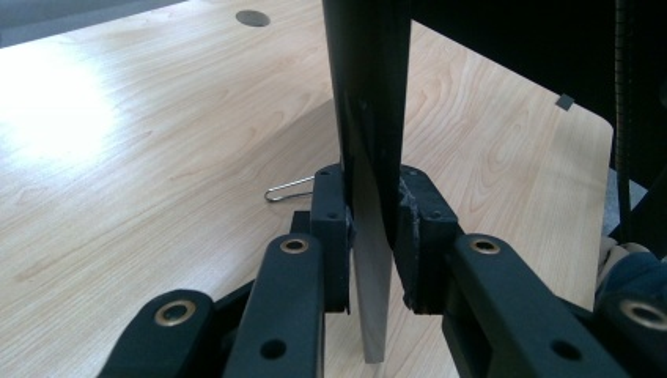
In this image, which is closer: the spot at <298, 235> or the spot at <497, 188>?
=> the spot at <298, 235>
What's the camera's distance to the spot at <340, 54>?
=> 2.7 inches
How far back from the lens is the spot at <208, 337>?
=> 2.3 inches
How far does the spot at <92, 350> lie from the point of view of this shot?
=> 7.9 inches
Does the camera see the spot at <494, 21> from a shorter distance than the spot at <162, 251>? Write 1 for yes and 0 for no.
=> 0
